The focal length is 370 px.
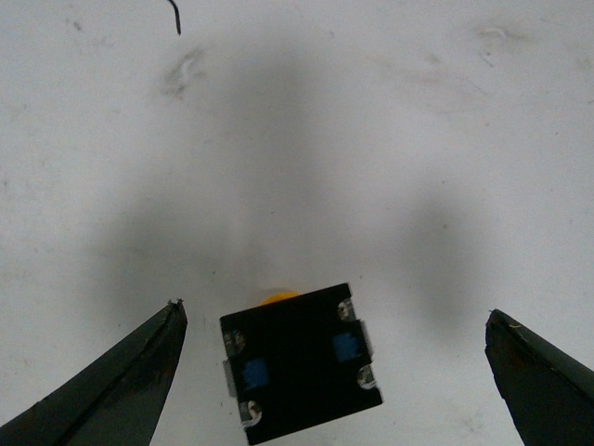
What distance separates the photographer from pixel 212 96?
18.6 cm

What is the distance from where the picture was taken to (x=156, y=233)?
0.168 metres

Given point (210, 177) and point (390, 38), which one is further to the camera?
point (390, 38)

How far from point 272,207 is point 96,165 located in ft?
0.282

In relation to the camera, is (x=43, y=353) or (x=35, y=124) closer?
(x=43, y=353)

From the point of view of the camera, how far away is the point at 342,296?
0.322ft

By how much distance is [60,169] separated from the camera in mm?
173

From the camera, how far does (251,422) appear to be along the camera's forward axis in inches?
3.45

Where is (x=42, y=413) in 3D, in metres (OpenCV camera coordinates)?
(-0.044, 0.032, 0.063)

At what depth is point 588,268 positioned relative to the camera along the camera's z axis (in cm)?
17.8

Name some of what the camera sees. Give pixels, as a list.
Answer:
- yellow button [280,296]

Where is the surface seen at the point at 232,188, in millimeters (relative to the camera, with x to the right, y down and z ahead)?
(-31, -19, 176)

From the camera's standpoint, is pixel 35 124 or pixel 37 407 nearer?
pixel 37 407

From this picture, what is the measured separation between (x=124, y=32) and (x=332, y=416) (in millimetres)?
205

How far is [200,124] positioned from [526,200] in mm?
167

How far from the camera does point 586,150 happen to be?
0.633 feet

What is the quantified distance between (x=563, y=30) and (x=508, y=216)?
0.397ft

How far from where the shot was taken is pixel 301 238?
0.565 ft
